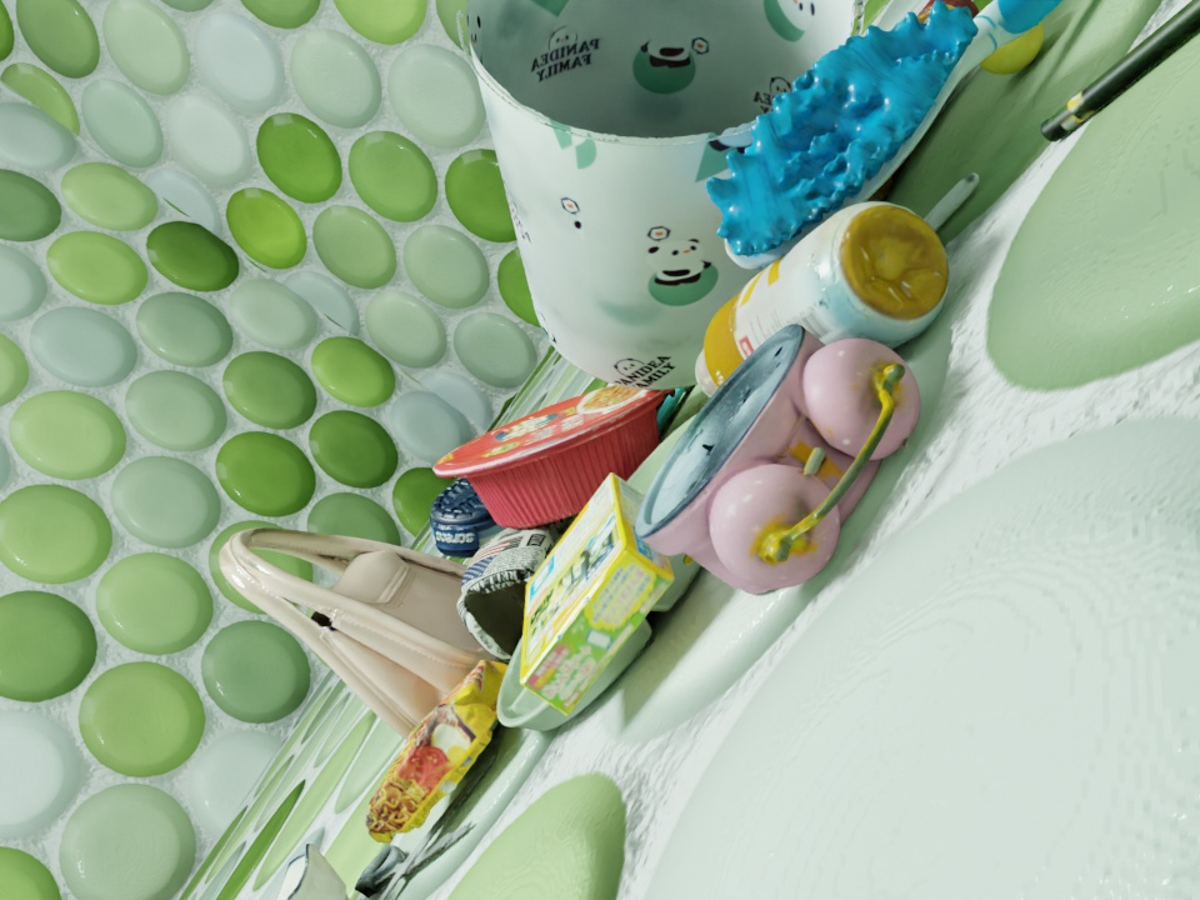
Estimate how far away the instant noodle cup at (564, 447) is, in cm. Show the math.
Opposite edges: (448, 478), (664, 391)
True size ≈ 17.5 cm
Apparent size = sqrt((664 - 448)^2 + (478 - 391)^2) = 233 px
Focal length ≈ 1150 px
Depth = focal length * true size / apparent size = 1150 * 17.5 / 233 = 86.4 cm
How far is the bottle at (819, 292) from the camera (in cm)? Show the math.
Opposite edges: (705, 332), (950, 268)
True size ≈ 13.1 cm
Apparent size = sqrt((950 - 705)^2 + (332 - 268)^2) = 253 px
Depth = focal length * true size / apparent size = 1150 * 13.1 / 253 = 59.5 cm
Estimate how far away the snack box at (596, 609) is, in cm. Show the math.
Opposite edges: (637, 507), (518, 665)
True size ≈ 10.4 cm
Apparent size = sqrt((637 - 518)^2 + (665 - 507)^2) = 198 px
Depth = focal length * true size / apparent size = 1150 * 10.4 / 198 = 60.4 cm
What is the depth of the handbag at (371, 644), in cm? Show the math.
Opposite edges: (238, 532), (435, 706)
True size ≈ 20.8 cm
Apparent size = sqrt((435 - 238)^2 + (706 - 532)^2) = 263 px
Depth = focal length * true size / apparent size = 1150 * 20.8 / 263 = 91.0 cm
